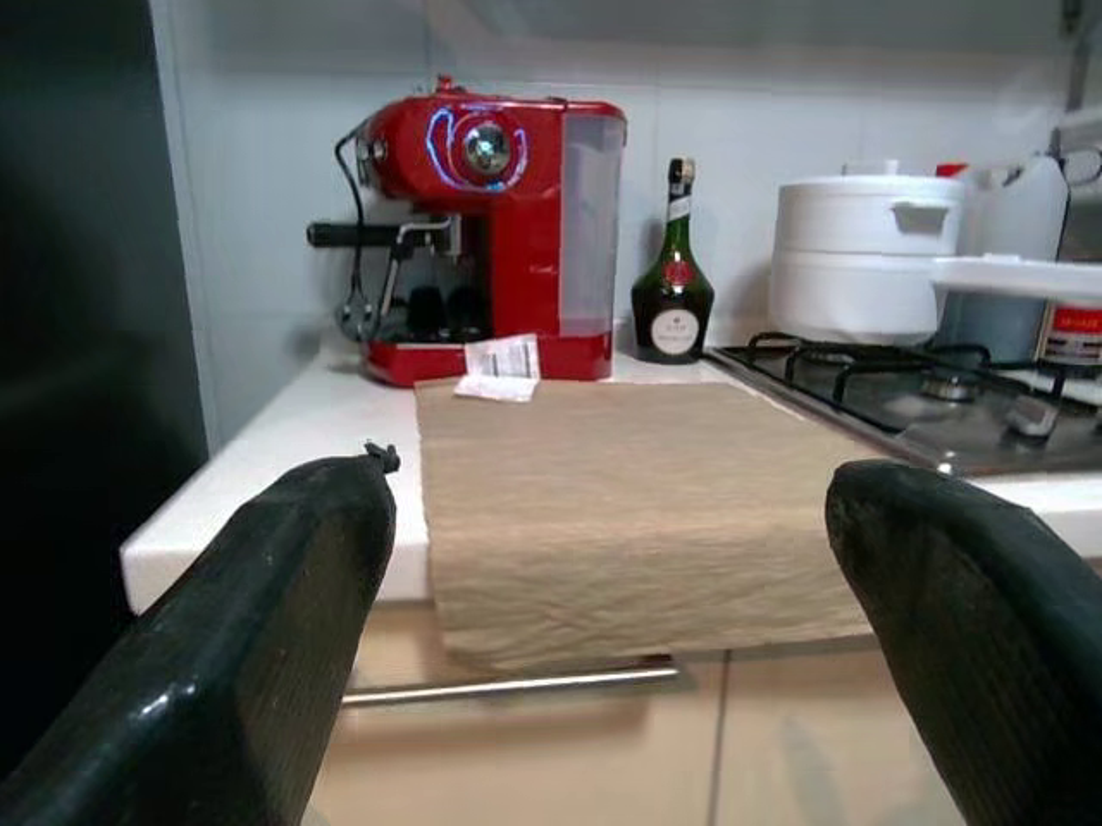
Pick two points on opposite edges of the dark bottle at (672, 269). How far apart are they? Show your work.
True size: about 23.1 cm
Edges: (672, 159), (672, 358)
Apparent size = 358 - 159 = 199 px
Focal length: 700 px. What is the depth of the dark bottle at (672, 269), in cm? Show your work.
Depth = focal length * true size / apparent size = 700 * 23.1 / 199 = 81.3 cm
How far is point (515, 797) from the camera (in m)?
0.44
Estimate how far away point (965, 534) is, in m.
0.07
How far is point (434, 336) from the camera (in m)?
0.74
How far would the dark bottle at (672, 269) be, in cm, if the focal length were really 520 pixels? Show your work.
Depth = focal length * true size / apparent size = 520 * 23.1 / 199 = 60.4 cm
